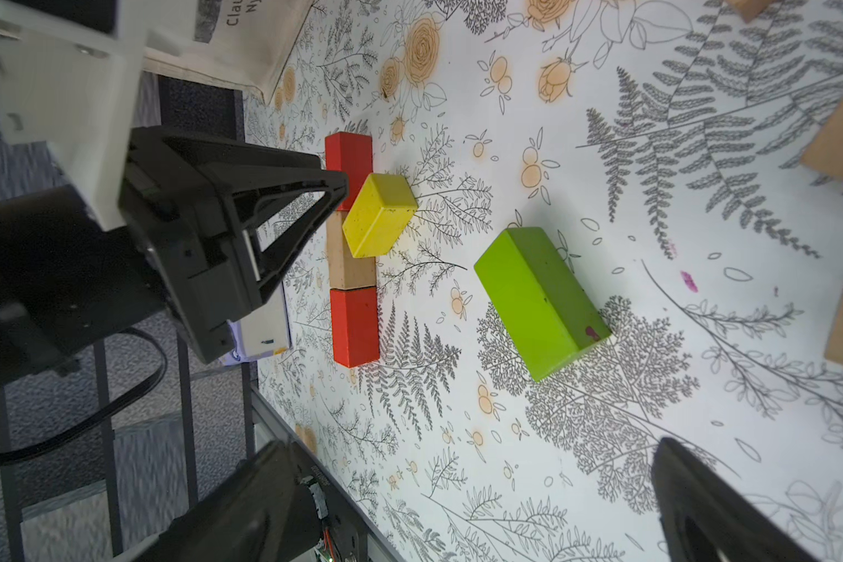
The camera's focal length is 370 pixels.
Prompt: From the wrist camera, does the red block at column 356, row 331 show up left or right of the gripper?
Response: Left, I think.

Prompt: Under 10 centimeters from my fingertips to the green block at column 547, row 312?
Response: Yes

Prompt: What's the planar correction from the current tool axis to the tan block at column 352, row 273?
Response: To line the gripper up with the tan block at column 352, row 273 in its own frame, it should move 9.6 centimeters to the left and 6.7 centimeters down.

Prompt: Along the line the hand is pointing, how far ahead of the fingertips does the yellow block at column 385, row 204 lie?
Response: Looks like 17.6 centimeters.

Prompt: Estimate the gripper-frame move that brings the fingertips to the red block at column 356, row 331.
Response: Move 9.4 centimeters to the left, 10.9 centimeters down and 18.5 centimeters forward.

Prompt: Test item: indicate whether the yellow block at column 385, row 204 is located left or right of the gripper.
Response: From what I can see, left.

